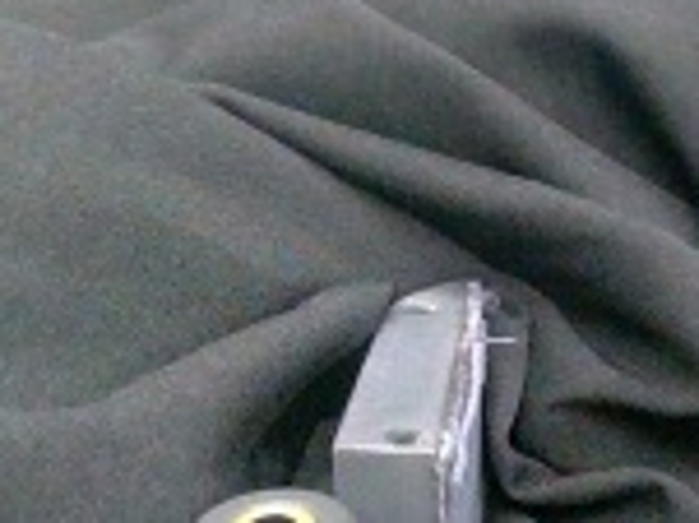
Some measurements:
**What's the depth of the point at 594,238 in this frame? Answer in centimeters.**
~12.8 centimeters

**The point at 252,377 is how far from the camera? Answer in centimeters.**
~11.1 centimeters

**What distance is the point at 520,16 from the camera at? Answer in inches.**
~5.8 inches

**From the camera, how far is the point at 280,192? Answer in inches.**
~5.3 inches

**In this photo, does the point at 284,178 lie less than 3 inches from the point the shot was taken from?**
no

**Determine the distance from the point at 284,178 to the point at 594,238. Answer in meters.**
~0.042 meters

